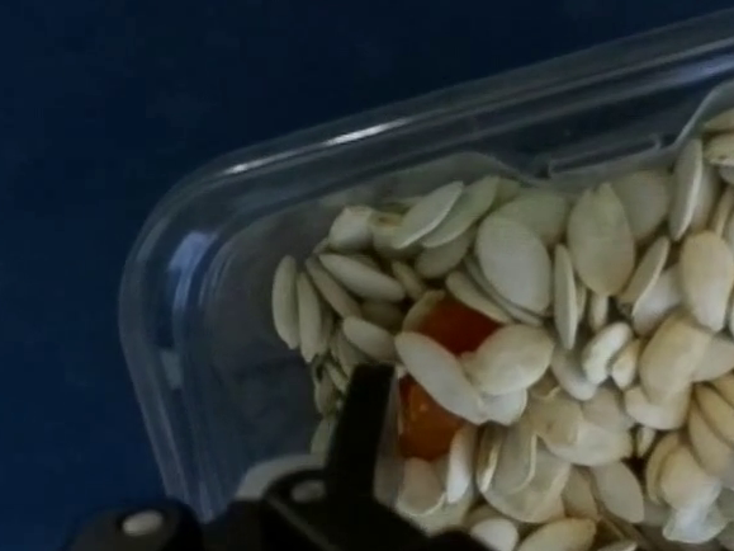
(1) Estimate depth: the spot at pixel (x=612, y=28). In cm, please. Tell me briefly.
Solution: The depth of the spot at pixel (x=612, y=28) is 21.1 centimeters.
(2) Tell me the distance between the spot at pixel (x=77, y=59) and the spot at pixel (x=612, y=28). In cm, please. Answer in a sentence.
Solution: The spot at pixel (x=77, y=59) and the spot at pixel (x=612, y=28) sit about 13.5 centimeters from each other.
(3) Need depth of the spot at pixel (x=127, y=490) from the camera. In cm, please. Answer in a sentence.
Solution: From the lens, the spot at pixel (x=127, y=490) is about 26.7 centimeters away.
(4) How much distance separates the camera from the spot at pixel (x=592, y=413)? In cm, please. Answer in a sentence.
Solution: The distance between the lens and the spot at pixel (x=592, y=413) is 18.4 centimeters.
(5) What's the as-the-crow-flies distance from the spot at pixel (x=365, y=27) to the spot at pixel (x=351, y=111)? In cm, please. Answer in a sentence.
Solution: The spot at pixel (x=365, y=27) and the spot at pixel (x=351, y=111) are 2.0 centimeters apart.
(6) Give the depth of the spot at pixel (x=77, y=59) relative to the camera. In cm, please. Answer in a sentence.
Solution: In camera coordinates, the spot at pixel (x=77, y=59) has a depth of 24.7 centimeters.
